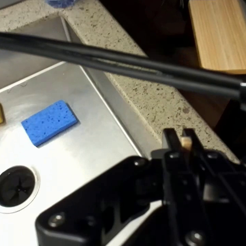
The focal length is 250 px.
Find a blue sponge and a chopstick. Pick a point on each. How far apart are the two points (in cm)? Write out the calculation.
Blue sponge: at (49, 123), depth ≈ 58.3 cm
Chopstick: at (186, 143), depth ≈ 15.6 cm
Difference in the image plane ≈ 23.3 cm
Depth difference = 58.3 - 15.6 = 42.7 cm
Distance = √(difference in the image plane² + depth difference²) = √(23.3² + 42.7²) = 48.6 cm
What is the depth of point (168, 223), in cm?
8.1
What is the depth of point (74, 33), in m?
0.56
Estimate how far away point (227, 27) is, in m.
0.59
